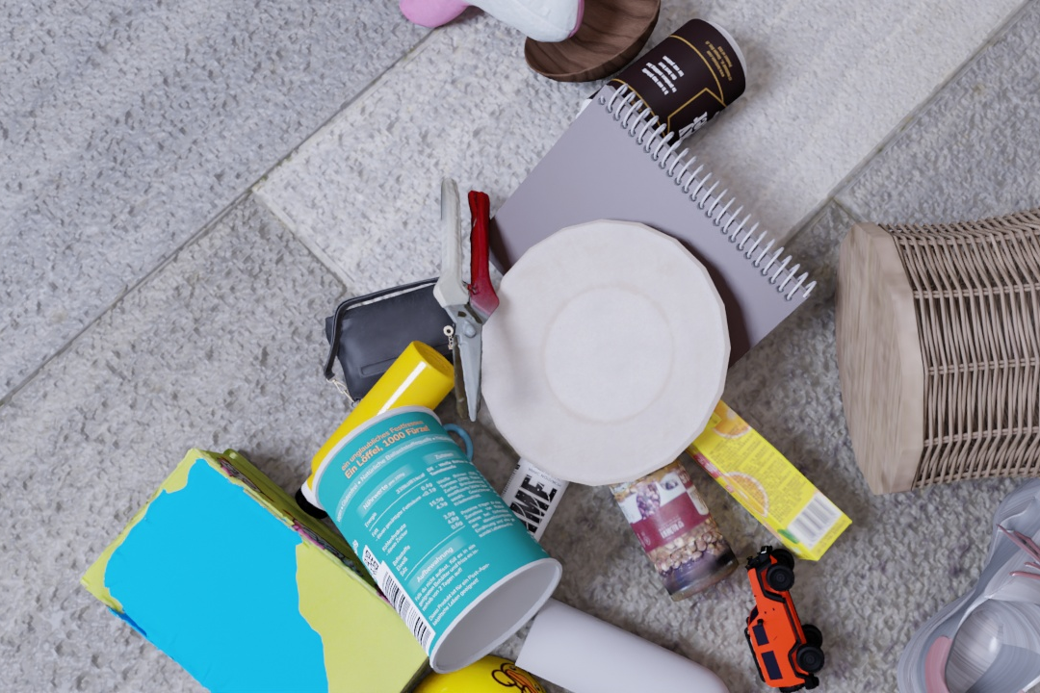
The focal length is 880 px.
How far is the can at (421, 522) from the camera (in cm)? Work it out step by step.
Opposite edges: (347, 435), (511, 637)
Actual size ≈ 17.2 cm
Apparent size = √((511 - 347)² + (637 - 435)²) = 260 px
Depth = focal length × actual size / apparent size = 880 × 17.2 / 260 = 58.2 cm
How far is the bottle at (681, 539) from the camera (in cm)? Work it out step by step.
Opposite edges: (645, 476), (709, 586)
Actual size ≈ 9.3 cm
Apparent size = √((709 - 645)² + (586 - 476)²) = 127 px
Depth = focal length × actual size / apparent size = 880 × 9.3 / 127 = 64.4 cm
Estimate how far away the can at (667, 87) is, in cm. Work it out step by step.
Opposite edges: (605, 87), (746, 66)
Actual size ≈ 11.3 cm
Apparent size = √((746 - 605)² + (87 - 66)²) = 143 px
Depth = focal length × actual size / apparent size = 880 × 11.3 / 143 = 69.5 cm
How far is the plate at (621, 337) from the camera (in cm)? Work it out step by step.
Opposite edges: (606, 221), (606, 485)
Actual size ≈ 19.0 cm
Apparent size = 485 - 221 = 264 px
Depth = focal length × actual size / apparent size = 880 × 19.0 / 264 = 63.3 cm
